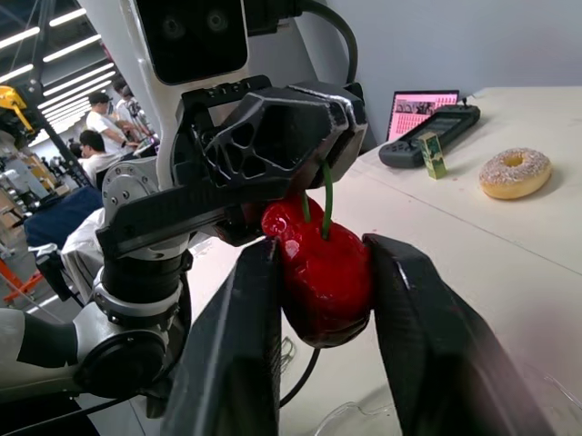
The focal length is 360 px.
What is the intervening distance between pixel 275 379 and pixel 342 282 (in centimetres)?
2.6

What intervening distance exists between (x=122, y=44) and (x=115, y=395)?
0.265 m

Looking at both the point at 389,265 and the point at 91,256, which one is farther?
the point at 91,256

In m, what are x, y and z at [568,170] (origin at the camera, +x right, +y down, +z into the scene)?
(0.343, -0.060, 0.435)

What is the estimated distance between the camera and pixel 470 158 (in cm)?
56.6

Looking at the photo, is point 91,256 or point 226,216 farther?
point 91,256

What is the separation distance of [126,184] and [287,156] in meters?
0.178

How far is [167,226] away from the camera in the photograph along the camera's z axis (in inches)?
4.72

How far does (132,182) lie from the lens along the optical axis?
232mm

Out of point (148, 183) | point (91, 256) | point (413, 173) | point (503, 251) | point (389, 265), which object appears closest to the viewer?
point (389, 265)

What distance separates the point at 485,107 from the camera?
704 millimetres

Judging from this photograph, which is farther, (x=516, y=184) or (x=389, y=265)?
(x=516, y=184)

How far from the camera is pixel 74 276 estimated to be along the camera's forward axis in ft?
3.220

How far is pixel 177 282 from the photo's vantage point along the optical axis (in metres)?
0.291

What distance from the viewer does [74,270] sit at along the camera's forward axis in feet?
3.195

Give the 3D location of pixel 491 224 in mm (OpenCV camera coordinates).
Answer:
(235, 7, 416)

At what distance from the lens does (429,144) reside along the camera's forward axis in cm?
53.9

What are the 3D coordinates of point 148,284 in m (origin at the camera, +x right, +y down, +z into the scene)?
(-0.109, 0.050, 0.268)

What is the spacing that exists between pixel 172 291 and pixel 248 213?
0.192 meters

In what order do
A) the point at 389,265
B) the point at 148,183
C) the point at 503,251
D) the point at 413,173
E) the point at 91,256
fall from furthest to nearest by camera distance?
the point at 91,256 > the point at 413,173 > the point at 503,251 > the point at 148,183 > the point at 389,265

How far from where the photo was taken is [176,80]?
14.2 cm

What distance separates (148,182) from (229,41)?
0.117 meters

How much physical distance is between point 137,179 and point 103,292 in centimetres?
10.3
